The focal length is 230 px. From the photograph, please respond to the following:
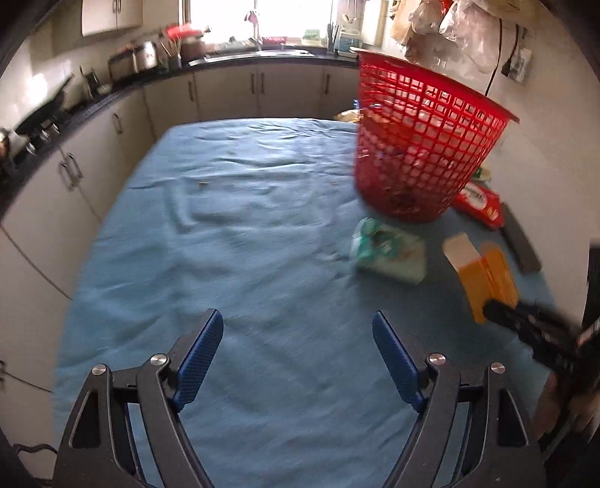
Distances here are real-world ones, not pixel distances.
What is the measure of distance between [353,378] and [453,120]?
23.1cm

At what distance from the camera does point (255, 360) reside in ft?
0.531

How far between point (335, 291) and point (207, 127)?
42.3 centimetres

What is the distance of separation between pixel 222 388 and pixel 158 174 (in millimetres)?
315

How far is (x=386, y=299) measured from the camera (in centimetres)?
20.1

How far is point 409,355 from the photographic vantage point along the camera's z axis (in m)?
0.075

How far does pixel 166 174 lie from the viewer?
29.8cm

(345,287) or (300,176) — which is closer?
(345,287)

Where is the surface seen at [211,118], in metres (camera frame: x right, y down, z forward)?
(-0.531, -0.803, 1.166)

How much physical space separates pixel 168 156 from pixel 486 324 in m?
0.524

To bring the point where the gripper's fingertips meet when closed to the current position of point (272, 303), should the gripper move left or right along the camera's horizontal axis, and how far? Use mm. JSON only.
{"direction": "left", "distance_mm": 22}

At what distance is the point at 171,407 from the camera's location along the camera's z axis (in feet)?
0.167

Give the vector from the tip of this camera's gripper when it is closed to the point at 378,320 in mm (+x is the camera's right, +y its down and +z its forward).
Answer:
(40, 0, -24)

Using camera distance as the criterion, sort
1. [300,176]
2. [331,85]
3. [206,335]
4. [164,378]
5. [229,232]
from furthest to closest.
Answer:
[331,85], [300,176], [229,232], [206,335], [164,378]

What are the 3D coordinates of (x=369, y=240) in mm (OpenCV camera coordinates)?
(69, -9, 219)

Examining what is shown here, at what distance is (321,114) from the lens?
1217 mm

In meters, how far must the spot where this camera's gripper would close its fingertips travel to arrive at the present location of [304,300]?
0.067

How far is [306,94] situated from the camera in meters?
1.106

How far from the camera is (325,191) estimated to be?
11.38 inches

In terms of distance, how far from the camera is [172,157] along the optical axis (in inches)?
12.96

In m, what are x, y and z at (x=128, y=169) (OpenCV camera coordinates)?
(-0.940, -0.445, 0.962)

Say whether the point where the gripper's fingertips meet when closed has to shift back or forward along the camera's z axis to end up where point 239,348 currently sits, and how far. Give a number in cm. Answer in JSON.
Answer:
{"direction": "forward", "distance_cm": 3.5}

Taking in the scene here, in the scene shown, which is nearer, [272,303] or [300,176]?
[272,303]

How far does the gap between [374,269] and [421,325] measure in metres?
0.072

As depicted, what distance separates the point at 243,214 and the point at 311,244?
8.5cm

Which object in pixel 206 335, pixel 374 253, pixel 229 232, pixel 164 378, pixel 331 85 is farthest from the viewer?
pixel 331 85
